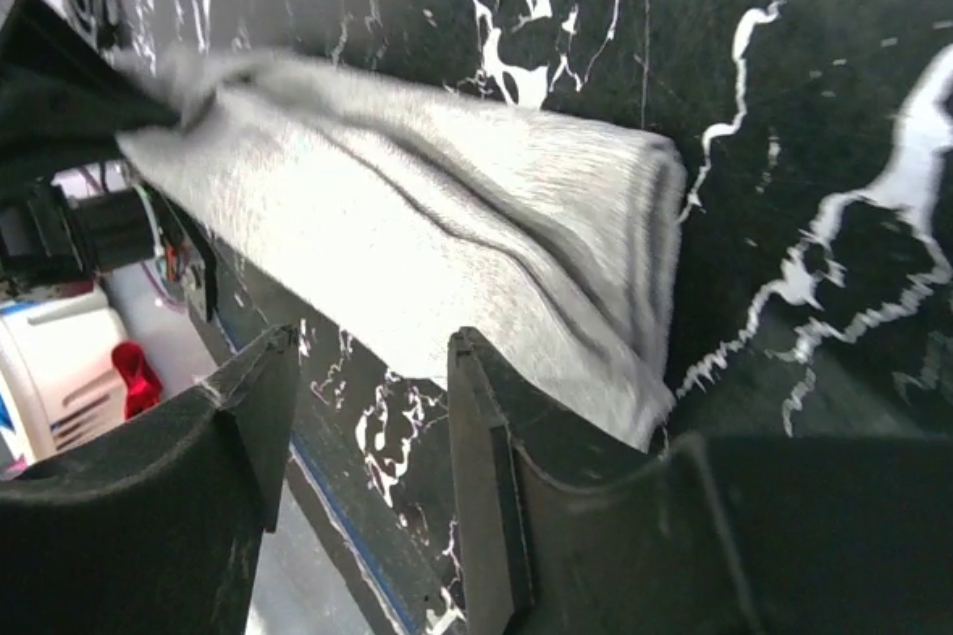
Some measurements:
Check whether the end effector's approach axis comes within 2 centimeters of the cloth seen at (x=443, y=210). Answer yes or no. no
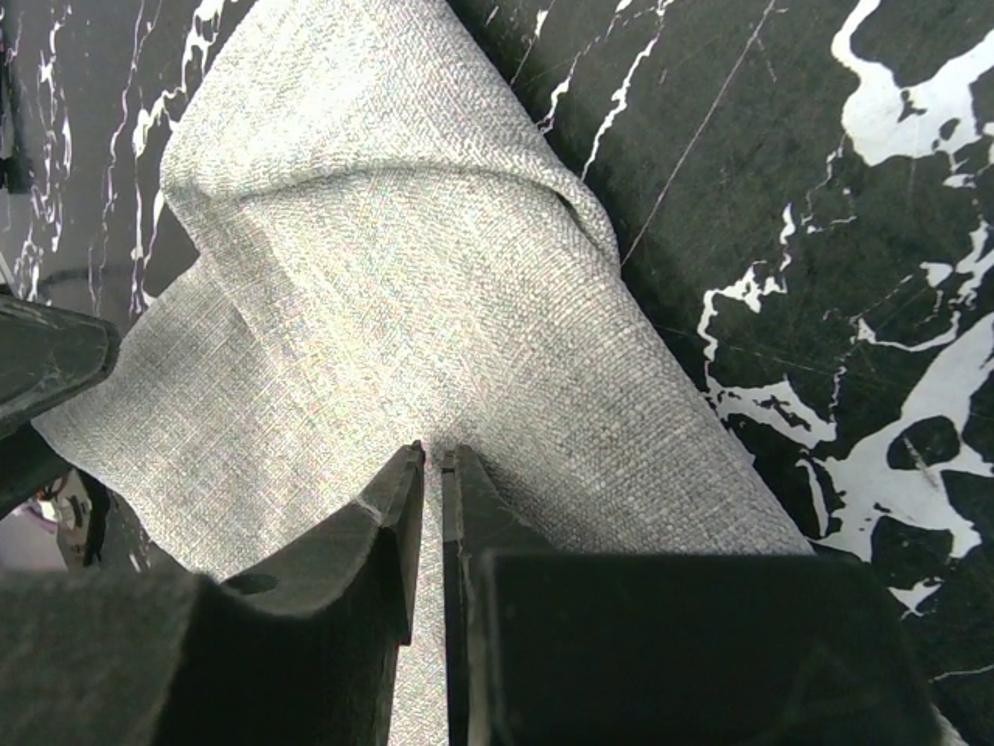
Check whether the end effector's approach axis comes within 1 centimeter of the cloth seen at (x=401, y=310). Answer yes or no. no
